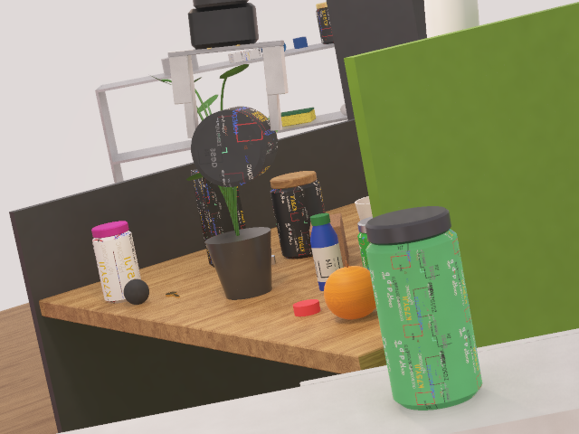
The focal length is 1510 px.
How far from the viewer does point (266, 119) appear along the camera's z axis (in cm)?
176.5

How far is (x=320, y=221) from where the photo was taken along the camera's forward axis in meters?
2.329

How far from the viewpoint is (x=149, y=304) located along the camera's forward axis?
2.497 meters

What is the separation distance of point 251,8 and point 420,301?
2.306ft

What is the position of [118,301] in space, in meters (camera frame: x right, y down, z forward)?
(-0.289, 0.143, 2.549)

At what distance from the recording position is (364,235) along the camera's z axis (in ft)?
7.401

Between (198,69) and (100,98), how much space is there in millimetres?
293

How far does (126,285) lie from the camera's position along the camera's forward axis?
2.501 m

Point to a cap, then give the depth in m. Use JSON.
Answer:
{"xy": [307, 307], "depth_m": 2.203}

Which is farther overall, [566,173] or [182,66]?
[566,173]

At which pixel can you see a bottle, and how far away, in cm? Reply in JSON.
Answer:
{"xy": [325, 248], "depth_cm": 232.9}

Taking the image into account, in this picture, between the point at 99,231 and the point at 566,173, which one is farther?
the point at 99,231

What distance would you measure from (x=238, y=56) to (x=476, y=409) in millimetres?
3286

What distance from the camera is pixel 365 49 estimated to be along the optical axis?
362.4 cm

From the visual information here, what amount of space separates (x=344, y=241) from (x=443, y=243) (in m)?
1.386

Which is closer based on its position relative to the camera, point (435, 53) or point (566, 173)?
point (435, 53)

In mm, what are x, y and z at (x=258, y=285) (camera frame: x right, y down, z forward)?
(-49, 108, 2396)

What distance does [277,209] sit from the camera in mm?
2634

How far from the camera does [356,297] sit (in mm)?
2094
